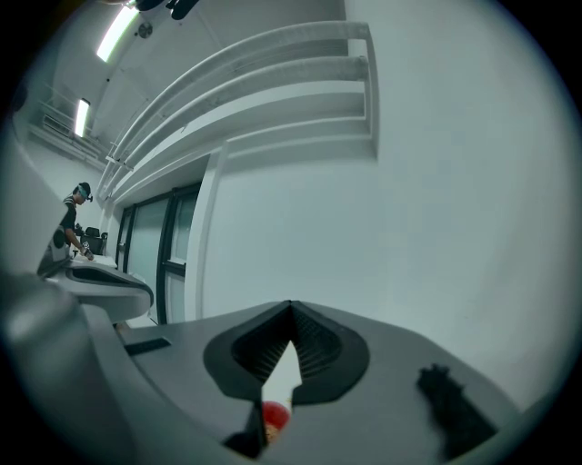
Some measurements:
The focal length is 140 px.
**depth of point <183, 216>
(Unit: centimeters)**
121.7 centimeters

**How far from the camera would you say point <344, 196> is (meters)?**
0.581 meters

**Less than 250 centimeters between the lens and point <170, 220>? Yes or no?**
yes

